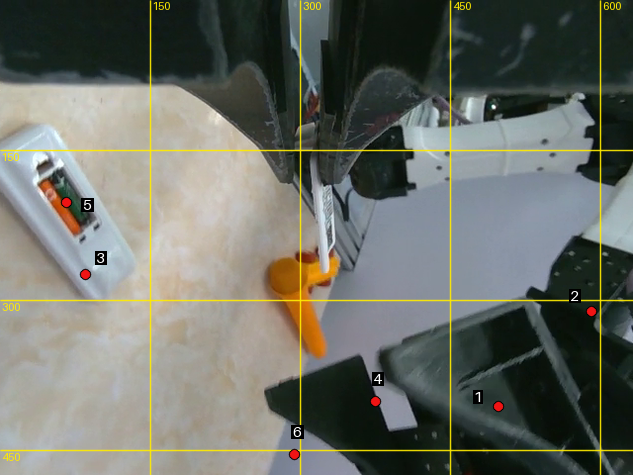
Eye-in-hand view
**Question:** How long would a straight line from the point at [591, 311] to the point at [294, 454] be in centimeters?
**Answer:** approx. 55.2 centimeters

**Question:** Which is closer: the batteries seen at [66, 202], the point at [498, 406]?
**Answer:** the point at [498, 406]

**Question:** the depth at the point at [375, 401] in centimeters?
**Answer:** approx. 26.9 centimeters

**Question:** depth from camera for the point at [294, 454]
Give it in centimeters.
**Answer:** approx. 69.5 centimeters

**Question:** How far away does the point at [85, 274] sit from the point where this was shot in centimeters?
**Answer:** approx. 30.1 centimeters

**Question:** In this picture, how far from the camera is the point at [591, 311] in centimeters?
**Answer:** approx. 29.1 centimeters

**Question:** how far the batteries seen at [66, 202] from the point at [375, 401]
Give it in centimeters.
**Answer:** approx. 24.1 centimeters

